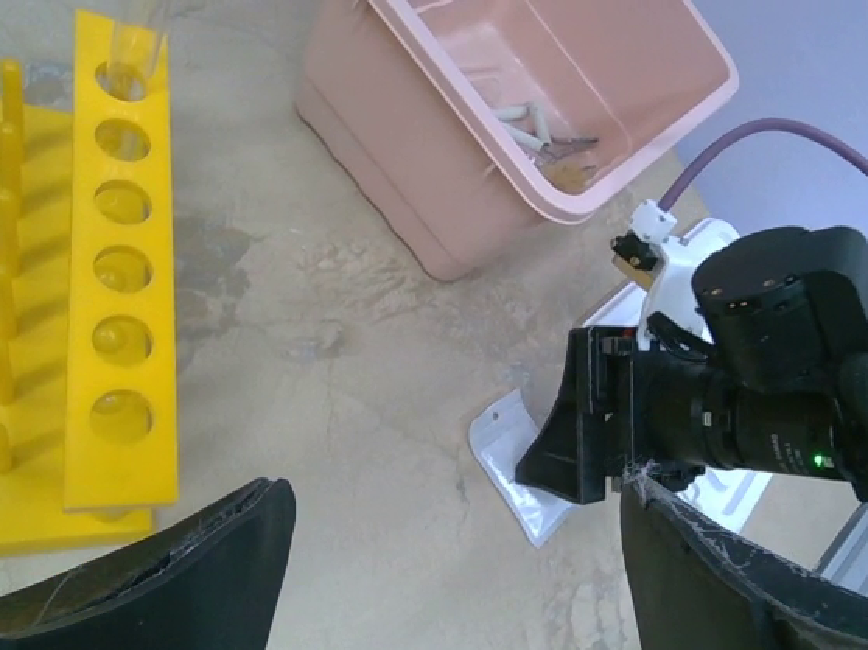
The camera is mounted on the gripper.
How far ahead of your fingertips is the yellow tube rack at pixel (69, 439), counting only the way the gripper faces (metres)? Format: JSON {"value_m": 0.066}
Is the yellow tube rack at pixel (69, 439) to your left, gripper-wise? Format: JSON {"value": true}
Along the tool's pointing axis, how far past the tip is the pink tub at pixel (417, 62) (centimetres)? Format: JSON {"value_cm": 27.0}
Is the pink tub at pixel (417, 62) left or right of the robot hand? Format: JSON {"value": "left"}
